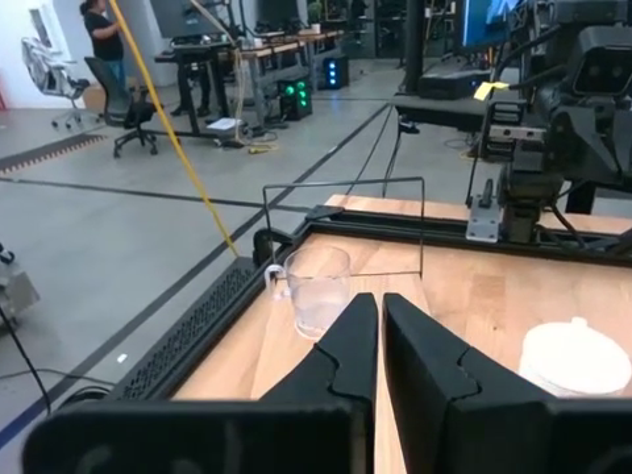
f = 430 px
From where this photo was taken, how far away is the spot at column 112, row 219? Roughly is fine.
about 333 centimeters
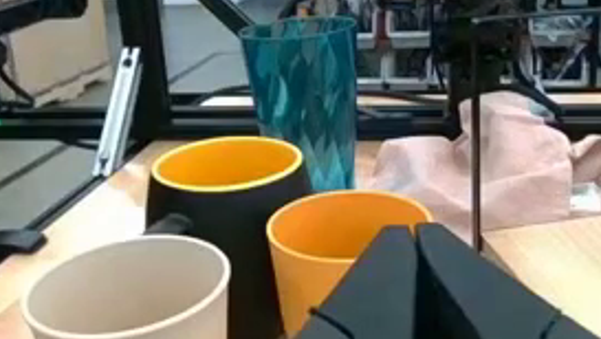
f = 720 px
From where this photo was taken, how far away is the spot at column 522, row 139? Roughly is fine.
about 61 centimeters
